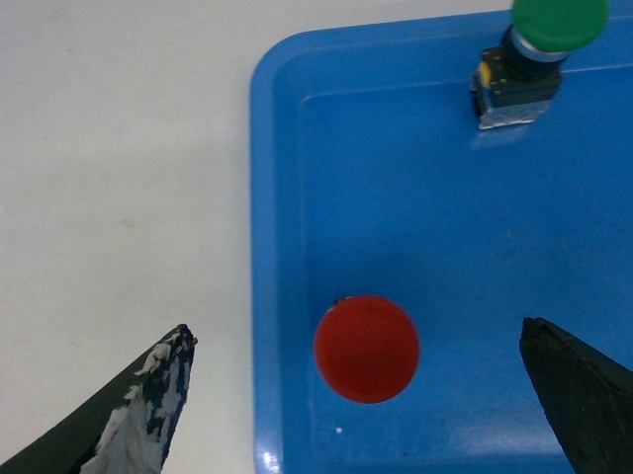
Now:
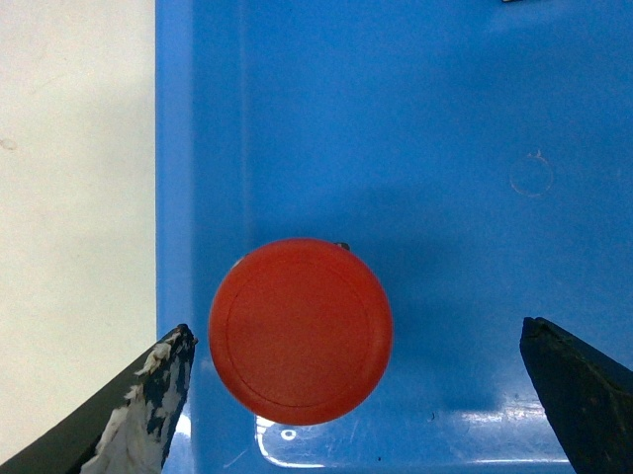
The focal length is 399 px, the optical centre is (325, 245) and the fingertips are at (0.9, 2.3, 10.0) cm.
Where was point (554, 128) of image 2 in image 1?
[517, 215]
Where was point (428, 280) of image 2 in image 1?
[437, 323]
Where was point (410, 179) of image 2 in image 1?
[422, 249]
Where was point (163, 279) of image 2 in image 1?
[257, 323]
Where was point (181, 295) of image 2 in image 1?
[269, 333]
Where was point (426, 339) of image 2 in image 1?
[436, 365]
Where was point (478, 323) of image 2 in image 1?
[472, 353]
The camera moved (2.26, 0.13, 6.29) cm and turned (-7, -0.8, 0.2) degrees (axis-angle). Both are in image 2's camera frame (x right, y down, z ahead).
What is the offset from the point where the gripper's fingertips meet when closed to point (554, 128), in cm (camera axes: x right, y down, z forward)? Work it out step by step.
In image 1: (517, 215)
Lens distortion: small
Corrected for the turn = (517, 215) rotated by (7, 0.8, -0.2) degrees = (527, 164)
Shift in y = 164 - 128 = 36 px
Pixels from centre = 164 - 245 = -81 px
Depth = (focal length * move down - pixels from centre * move ahead) / shift = (399 * 0.13 - (-81) * 6.29) / 36 = (51.87 - (-509.49)) / 36 = 561.36 / 36 = 15.6 cm
Right of the camera = (x - centre x) * depth / focal length = (554 - 325) * 15.6 / 399 = 9.0 cm
Down from the camera = (y - centre y) * depth / focal length = (128 - 245) * 15.6 / 399 = -4.6 cm
Offset = (right, down, depth) - fingertips = (9.0, -4.6, 15.6) - (0.9, 2.3, 10.0) = (8.1, -6.9, 5.6) cm
Would closing now pinch that exact spot? no
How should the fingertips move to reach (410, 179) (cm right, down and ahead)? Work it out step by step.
In image 1: (422, 249)
Lens distortion: small
Corrected for the turn = (422, 249) rotated by (7, 0.8, -0.2) degrees = (428, 200)
Shift in y = 200 - 179 = 21 px
Pixels from centre = 200 - 245 = -45 px
Depth = (focal length * move down - pixels from centre * move ahead) / shift = (399 * 0.13 - (-45) * 6.29) / 21 = (51.87 - (-283.05)) / 21 = 334.92 / 21 = 15.9 cm
Right of the camera = (x - centre x) * depth / focal length = (410 - 325) * 15.9 / 399 = 3.4 cm
Down from the camera = (y - centre y) * depth / focal length = (179 - 245) * 15.9 / 399 = -2.6 cm
Offset = (right, down, depth) - fingertips = (3.4, -2.6, 15.9) - (0.9, 2.3, 10.0) = (2.5, -4.9, 5.9) cm
Would closing now pinch that exact spot? no
